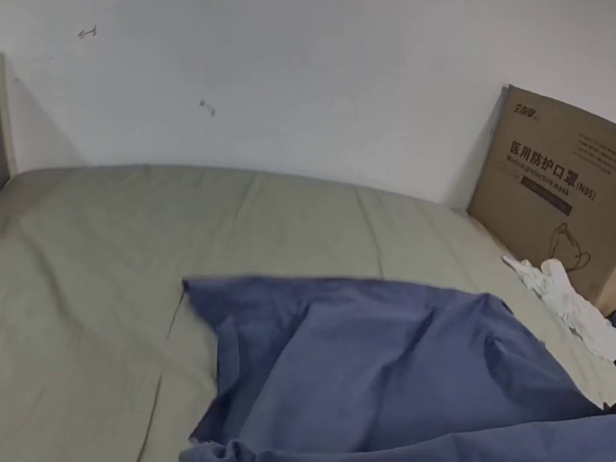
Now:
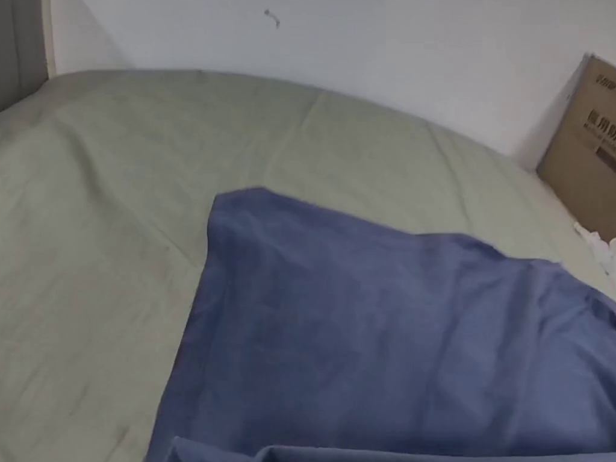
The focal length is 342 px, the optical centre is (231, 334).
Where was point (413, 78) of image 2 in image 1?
[339, 146]
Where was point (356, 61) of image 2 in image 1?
[286, 139]
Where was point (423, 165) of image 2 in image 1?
[345, 238]
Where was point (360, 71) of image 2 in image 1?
[290, 148]
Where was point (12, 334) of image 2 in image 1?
[16, 434]
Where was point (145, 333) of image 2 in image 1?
[115, 427]
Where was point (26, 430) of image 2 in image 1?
out of view
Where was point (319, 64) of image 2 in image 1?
[252, 147]
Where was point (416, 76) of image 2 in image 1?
[342, 144]
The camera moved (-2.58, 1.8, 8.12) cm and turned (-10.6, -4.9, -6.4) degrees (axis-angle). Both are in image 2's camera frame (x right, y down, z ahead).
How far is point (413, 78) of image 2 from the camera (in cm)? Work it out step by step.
In image 1: (339, 146)
Lens distortion: too large to triangulate
Depth ≈ 65.0 cm
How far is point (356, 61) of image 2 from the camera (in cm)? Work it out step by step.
In image 1: (286, 139)
Lens distortion: too large to triangulate
Depth ≈ 65.0 cm
